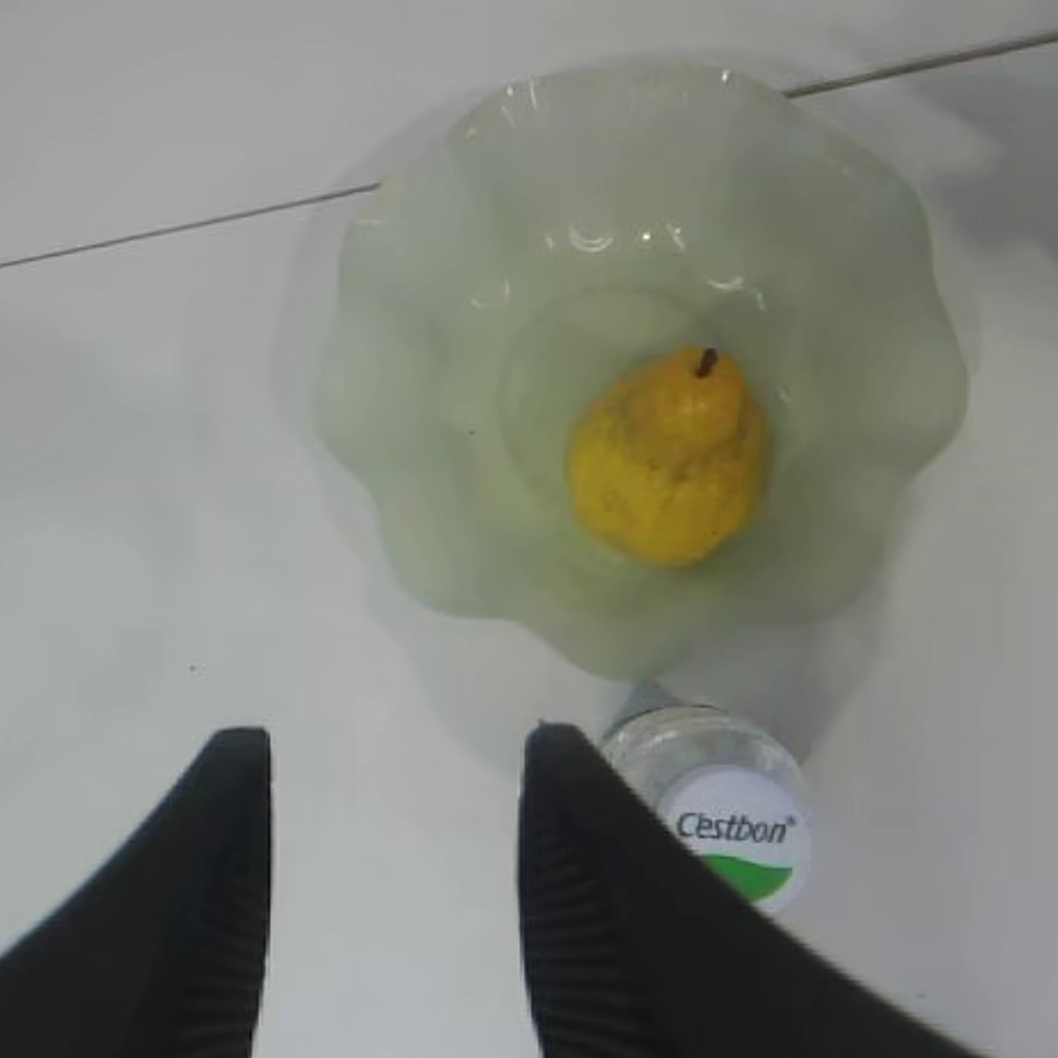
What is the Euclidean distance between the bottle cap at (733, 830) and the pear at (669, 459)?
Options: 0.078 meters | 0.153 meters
0.153 meters

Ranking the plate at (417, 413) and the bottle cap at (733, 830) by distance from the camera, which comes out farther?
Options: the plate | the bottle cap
the plate

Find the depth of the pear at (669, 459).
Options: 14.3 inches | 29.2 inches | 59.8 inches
14.3 inches

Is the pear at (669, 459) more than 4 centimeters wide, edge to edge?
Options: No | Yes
Yes

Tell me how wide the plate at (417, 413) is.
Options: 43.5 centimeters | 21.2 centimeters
21.2 centimeters

